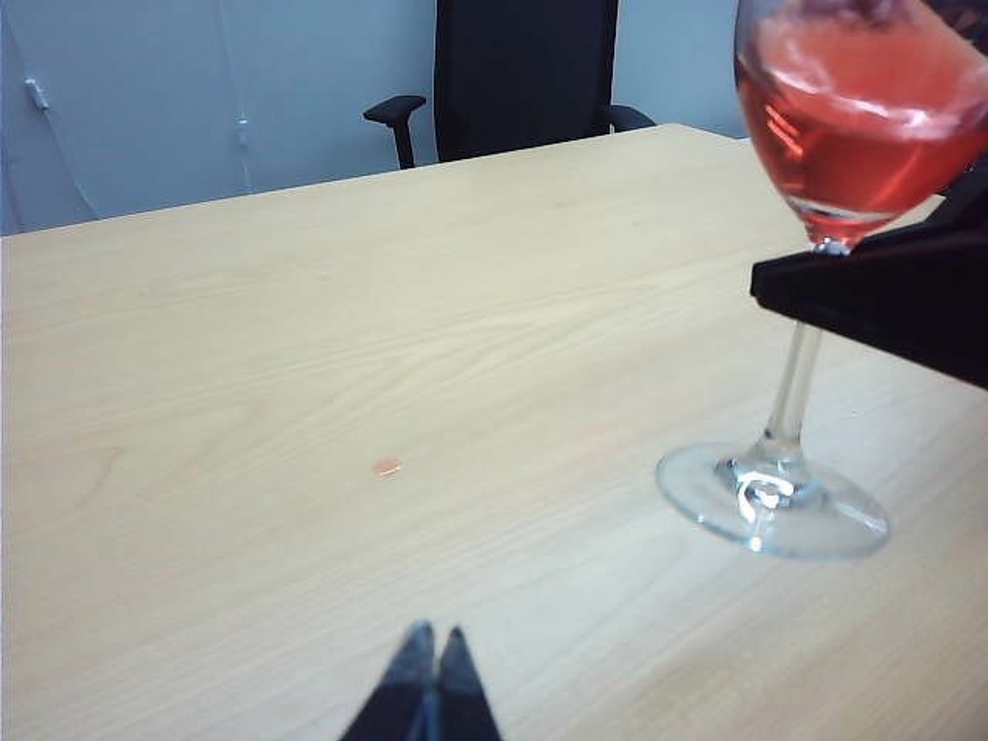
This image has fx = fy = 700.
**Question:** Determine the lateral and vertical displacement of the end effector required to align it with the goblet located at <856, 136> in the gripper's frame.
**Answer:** right 0.091 m, up 0.047 m

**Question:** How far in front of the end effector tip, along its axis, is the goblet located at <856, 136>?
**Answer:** approx. 0.111 m

